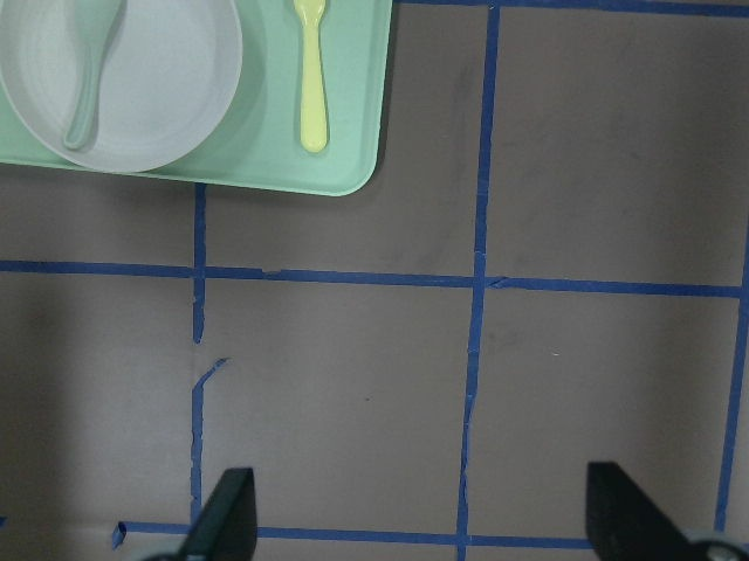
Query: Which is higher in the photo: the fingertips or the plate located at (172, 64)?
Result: the plate located at (172, 64)
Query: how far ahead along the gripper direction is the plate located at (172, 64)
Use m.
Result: 0.313 meters
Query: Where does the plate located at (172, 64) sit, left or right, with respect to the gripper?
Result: left
